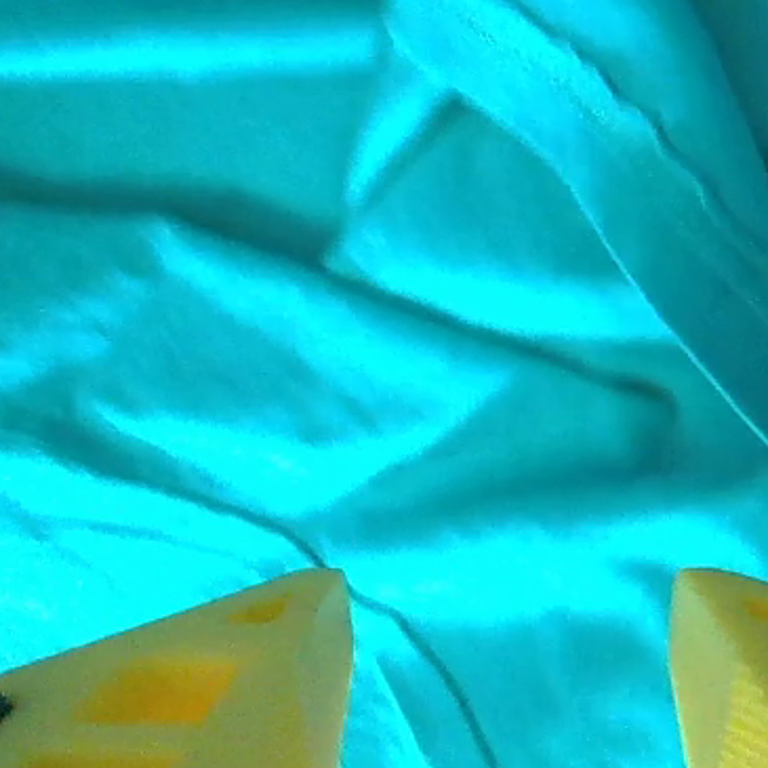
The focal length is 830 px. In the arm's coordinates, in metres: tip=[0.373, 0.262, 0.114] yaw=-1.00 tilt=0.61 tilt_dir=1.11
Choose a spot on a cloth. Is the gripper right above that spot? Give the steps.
Cloth: pixel (510, 205)
Where the gripper would land: (644, 490)
Gap right in the picture ≈ -0.022 m
Gap up in the picture ≈ 0.058 m
Picture right, in the arm's axes = (cos(yaw), sin(yaw)) = (cos(-1.00), sin(-1.00)) = (0.540, -0.841)
Picture up, in the arm's axes = (-sin(yaw), cos(yaw)) = (0.841, 0.540)
Move = gap right * picture right + gap up * picture up = -0.022 * (0.540, -0.841) + 0.058 * (0.841, 0.540) = (0.037, 0.050) m
Target = tip + move = (0.373, 0.262) + (0.037, 0.050) = (0.410, 0.312) m
Length of the move = sqrt(0.037^2 + 0.050^2) = 0.062 m
Lined up (within 0.02 m)? 0.062 >= 0.02, so no
